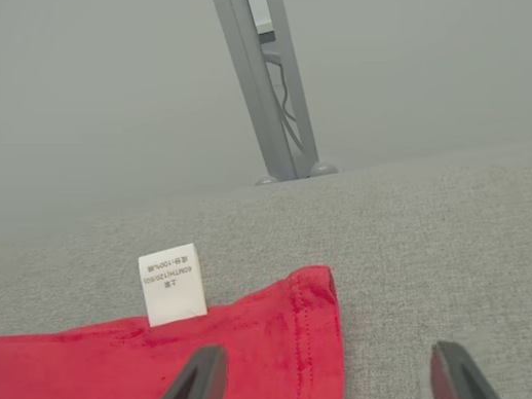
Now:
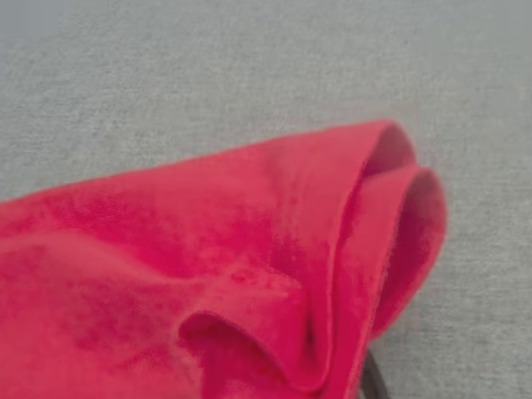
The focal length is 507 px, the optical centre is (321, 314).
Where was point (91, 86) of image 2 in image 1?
hidden
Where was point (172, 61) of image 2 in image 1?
[256, 252]
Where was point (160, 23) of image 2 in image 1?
[240, 226]
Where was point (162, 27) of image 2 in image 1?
[242, 228]
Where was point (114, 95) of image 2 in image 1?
[214, 281]
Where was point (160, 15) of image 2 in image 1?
[239, 220]
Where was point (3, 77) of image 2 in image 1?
[118, 276]
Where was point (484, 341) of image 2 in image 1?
out of view
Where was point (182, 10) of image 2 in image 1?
[255, 215]
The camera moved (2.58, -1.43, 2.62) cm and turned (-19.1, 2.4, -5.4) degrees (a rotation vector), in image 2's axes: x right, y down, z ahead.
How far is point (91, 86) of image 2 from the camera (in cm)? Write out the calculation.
Same point in image 1: hidden, so can't triangulate
Depth ≈ 20.8 cm
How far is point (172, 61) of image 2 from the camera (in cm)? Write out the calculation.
Same point in image 1: (256, 252)
Lens distortion: small
Without the rotation = (256, 252) rotated by (19.1, -2.4, 5.4) degrees = (241, 57)
Shift in x = 241 - 172 = 69 px
Pixels from centre = 241 - 321 = -80 px
Depth = (focal length · move right - pixels from centre · move ahead) / shift = (507 · 2.58 - (-80) · 2.62) / 69 = (1308.06 - (-209.6)) / 69 = 1517.66 / 69 = 22.0 cm
